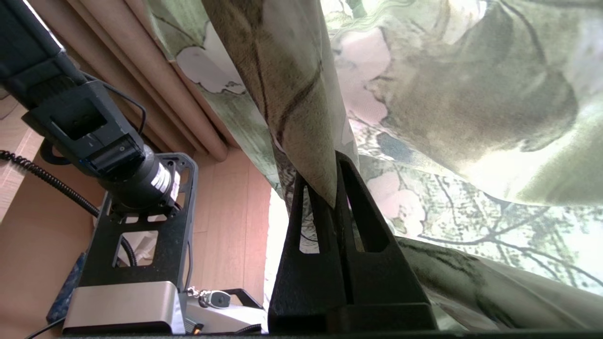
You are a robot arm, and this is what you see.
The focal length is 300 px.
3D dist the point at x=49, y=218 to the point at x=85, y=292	129.7 cm
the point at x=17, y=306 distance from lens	117.2 cm
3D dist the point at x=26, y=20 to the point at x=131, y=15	106.8 cm
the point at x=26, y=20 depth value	27.6 cm
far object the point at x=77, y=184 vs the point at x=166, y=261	the point at x=77, y=184
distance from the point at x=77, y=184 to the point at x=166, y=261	145.7 cm
